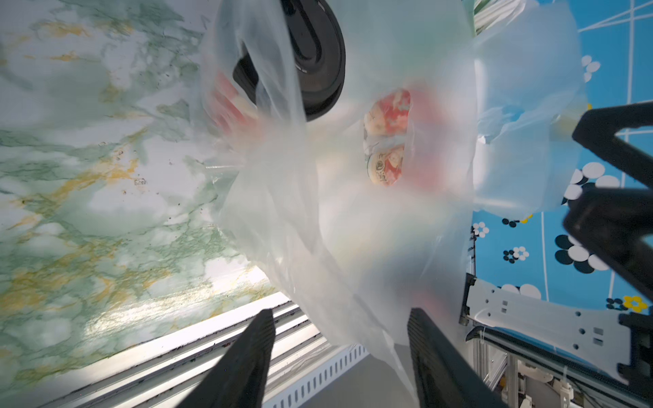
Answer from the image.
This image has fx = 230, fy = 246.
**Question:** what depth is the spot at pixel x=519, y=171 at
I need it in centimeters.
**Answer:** 23.4 centimeters.

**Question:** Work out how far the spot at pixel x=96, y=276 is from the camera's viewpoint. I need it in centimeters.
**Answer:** 21.9 centimeters.

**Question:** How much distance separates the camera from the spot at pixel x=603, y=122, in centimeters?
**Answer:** 11.7 centimeters.

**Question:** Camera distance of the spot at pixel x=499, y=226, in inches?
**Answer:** 27.3 inches.

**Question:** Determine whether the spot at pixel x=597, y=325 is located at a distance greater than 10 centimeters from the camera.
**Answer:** Yes.

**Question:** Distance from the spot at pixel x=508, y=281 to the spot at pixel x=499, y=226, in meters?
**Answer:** 0.158 meters.

